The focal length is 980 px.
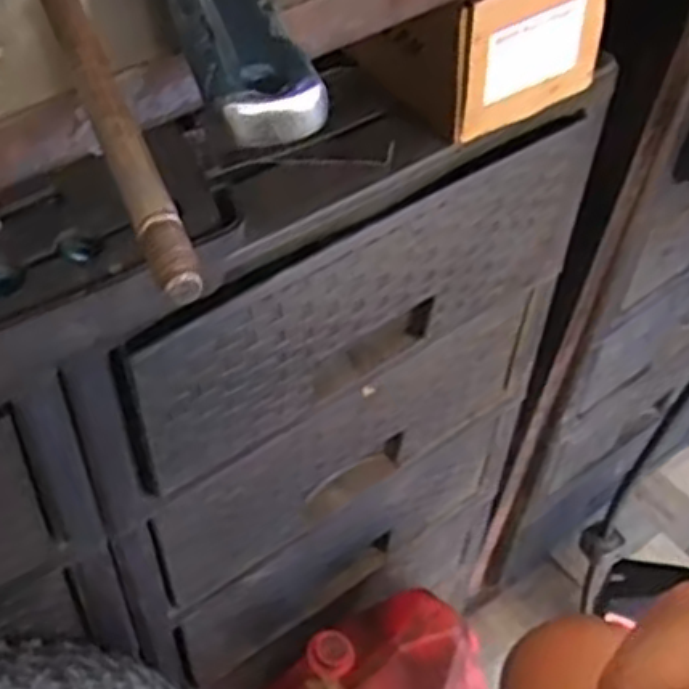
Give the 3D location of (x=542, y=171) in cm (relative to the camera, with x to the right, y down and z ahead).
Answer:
(11.6, -10.2, 58.1)

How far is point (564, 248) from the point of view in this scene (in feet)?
2.244

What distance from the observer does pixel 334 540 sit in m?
0.785

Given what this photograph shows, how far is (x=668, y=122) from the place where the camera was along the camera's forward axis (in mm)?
671

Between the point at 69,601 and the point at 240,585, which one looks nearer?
the point at 69,601

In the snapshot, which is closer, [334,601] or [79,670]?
[79,670]

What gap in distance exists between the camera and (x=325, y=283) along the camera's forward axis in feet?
1.665

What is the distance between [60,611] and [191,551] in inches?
3.66

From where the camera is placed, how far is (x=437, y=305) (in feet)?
2.002

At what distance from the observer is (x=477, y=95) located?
19.28 inches

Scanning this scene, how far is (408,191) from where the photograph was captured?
50.7cm

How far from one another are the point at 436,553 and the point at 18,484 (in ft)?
1.781

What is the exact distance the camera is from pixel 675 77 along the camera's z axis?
2.073ft

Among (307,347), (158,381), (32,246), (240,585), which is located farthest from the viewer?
(240,585)

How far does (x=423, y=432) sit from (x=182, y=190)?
376 mm

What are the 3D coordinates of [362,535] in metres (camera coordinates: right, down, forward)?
(0.014, 0.157, 0.809)

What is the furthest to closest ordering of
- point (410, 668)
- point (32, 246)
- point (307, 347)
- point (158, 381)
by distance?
point (410, 668) → point (307, 347) → point (158, 381) → point (32, 246)

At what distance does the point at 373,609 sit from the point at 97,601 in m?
0.345

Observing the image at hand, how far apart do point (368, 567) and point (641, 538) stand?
0.554 metres

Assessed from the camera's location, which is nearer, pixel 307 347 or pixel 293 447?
pixel 307 347

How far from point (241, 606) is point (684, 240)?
18.89 inches

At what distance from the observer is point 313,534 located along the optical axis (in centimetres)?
75.6

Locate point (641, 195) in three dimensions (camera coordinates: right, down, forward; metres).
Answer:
(0.217, -0.109, 0.724)
